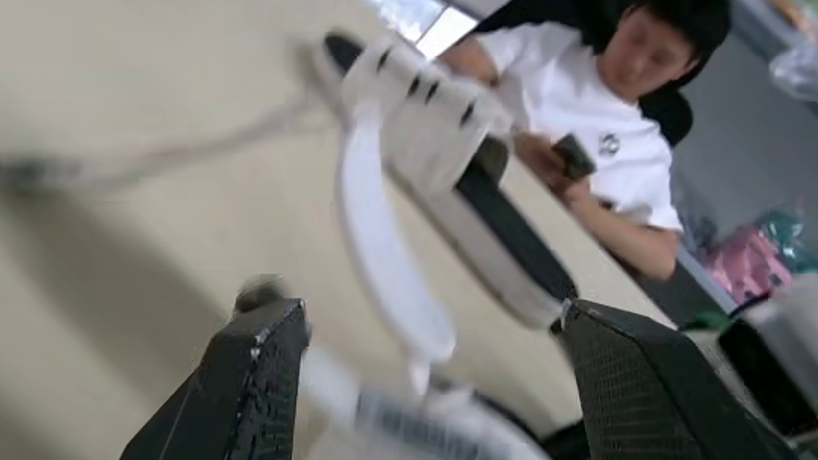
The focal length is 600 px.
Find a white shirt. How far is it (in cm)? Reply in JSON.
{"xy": [554, 93], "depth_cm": 117.3}
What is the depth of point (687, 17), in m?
1.129
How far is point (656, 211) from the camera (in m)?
1.213
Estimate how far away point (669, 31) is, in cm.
114.2
